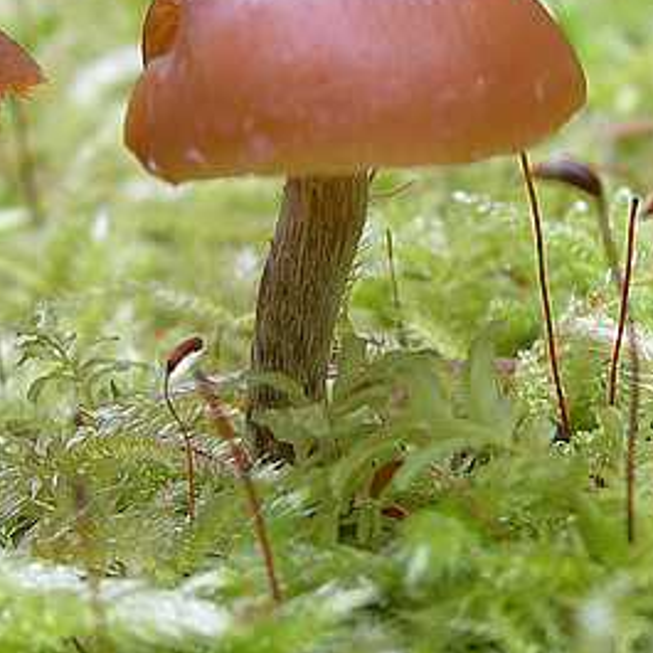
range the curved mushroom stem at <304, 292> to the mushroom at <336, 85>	3 cm.
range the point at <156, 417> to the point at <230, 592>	2 cm.
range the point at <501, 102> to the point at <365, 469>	3 cm.
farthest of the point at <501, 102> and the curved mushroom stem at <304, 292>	The curved mushroom stem at <304, 292>.
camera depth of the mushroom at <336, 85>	13 cm.
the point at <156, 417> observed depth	16 cm.
